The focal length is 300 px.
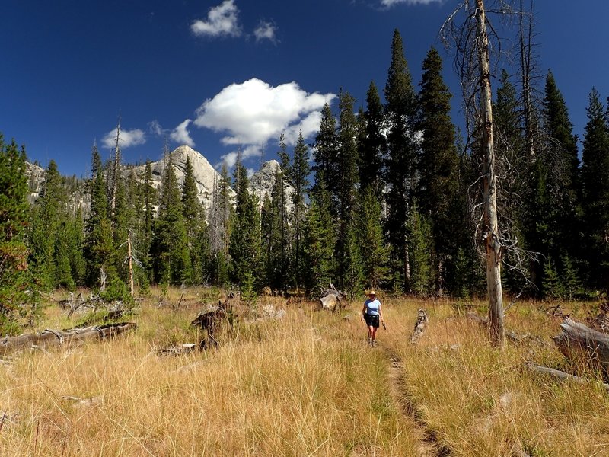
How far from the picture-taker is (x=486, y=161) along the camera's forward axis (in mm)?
6219

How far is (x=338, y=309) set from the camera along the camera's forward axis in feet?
53.8

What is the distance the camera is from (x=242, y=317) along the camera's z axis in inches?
269

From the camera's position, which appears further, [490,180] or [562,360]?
[490,180]

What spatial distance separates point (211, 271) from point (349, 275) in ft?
87.6

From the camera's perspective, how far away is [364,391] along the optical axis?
12.4 feet

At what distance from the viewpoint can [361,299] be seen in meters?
21.2

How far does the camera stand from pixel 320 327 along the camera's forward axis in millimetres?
8312

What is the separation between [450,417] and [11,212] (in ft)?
40.6

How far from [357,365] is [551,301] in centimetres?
1798

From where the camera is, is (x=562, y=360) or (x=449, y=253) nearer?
(x=562, y=360)

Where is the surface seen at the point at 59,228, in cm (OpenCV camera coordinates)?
(-3214, -5, 3950)

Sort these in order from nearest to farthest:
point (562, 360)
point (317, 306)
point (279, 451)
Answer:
1. point (279, 451)
2. point (562, 360)
3. point (317, 306)

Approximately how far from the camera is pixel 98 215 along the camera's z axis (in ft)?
115

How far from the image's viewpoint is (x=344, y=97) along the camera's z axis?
100 ft

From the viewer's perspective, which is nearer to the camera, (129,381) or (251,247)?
(129,381)

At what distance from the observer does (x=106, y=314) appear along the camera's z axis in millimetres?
12461

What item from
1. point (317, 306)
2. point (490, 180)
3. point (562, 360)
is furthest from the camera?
point (317, 306)

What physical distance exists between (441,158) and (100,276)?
3292 centimetres

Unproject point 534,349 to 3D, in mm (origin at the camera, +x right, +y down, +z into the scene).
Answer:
(4262, 2247, 5566)

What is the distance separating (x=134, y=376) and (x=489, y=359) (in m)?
5.14

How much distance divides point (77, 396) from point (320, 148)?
30.7 meters

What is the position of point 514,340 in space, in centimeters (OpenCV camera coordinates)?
(497, 263, 711)
